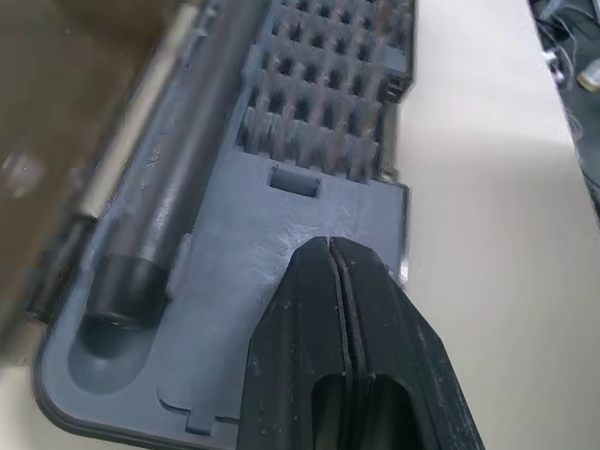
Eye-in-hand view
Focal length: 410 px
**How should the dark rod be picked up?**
Grip it across its sides and lift straight up

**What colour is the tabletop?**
The tabletop is white.

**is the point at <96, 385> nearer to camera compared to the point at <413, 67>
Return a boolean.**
True

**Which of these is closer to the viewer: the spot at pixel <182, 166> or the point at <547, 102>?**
spot at pixel <182, 166>

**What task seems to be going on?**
Reaching into a tool case

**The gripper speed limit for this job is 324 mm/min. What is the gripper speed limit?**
The gripper speed limit is 324 mm/min.

